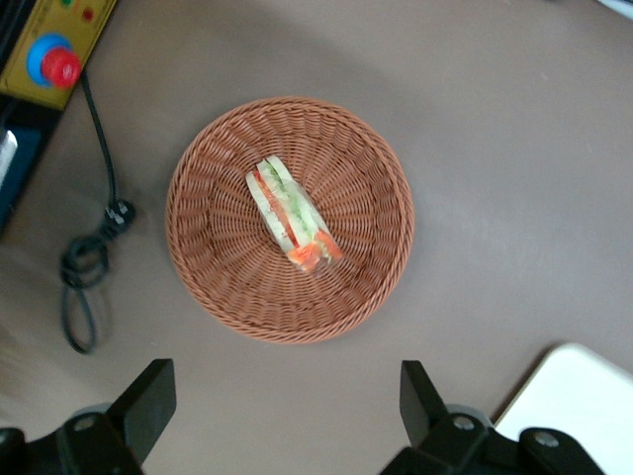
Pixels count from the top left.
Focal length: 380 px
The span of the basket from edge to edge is 29.1 centimetres.
